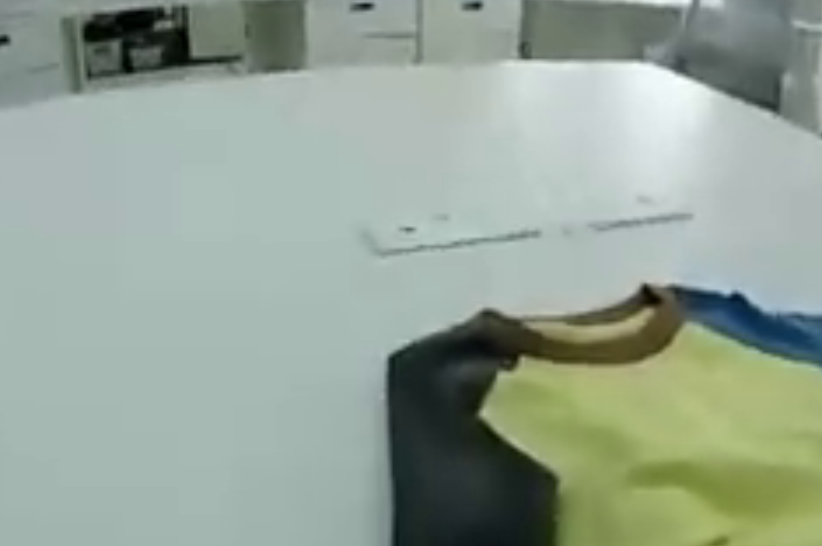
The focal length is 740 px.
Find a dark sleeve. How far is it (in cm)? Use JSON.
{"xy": [473, 498], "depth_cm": 28.7}
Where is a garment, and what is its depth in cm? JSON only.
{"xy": [634, 498], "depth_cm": 28.2}
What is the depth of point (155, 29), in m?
4.525
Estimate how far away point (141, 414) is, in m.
0.360
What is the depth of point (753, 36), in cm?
241.9
